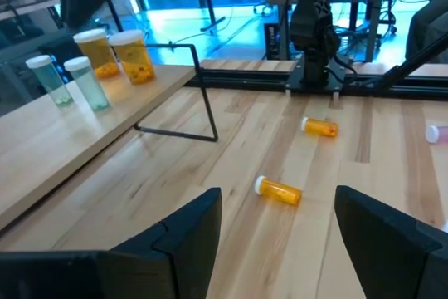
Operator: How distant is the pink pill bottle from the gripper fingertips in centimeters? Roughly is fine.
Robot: 44 cm
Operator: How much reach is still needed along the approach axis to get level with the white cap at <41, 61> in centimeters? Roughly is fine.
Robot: 25 cm
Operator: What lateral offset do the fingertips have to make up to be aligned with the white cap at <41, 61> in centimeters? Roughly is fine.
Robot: Left 28 cm
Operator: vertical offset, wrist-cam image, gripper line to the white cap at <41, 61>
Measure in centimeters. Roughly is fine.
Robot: Up 5 cm
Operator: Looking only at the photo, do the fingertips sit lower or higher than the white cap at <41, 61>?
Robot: Lower
